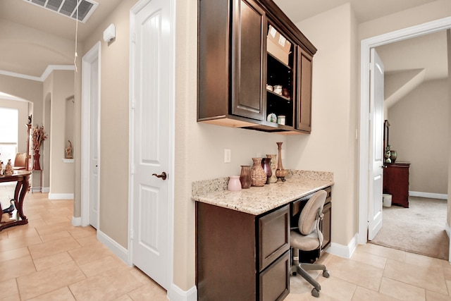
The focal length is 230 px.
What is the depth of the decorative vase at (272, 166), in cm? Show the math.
Opposite edges: (271, 154), (273, 183)
True size: about 32.3 cm
Size in pixels = sqrt((273 - 271)^2 + (183 - 154)^2) = 29 px
Distance from the camera = focal length * true size / size in pixels = 230 * 32.3 / 29 = 256.2 cm
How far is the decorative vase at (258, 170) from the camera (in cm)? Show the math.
Opposite edges: (258, 157), (258, 186)
True size: about 28.4 cm
Size in pixels = 186 - 157 = 29 px
Distance from the camera = focal length * true size / size in pixels = 230 * 28.4 / 29 = 225.2 cm
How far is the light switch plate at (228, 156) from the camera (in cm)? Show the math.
Opposite edges: (227, 148), (227, 163)
True size: about 12.9 cm
Size in pixels = 163 - 148 = 15 px
Distance from the camera = focal length * true size / size in pixels = 230 * 12.9 / 15 = 197.8 cm
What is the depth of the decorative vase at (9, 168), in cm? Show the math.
Opposite edges: (9, 159), (9, 175)
True size: about 24.8 cm
Size in pixels = 175 - 159 = 16 px
Distance from the camera = focal length * true size / size in pixels = 230 * 24.8 / 16 = 356.5 cm
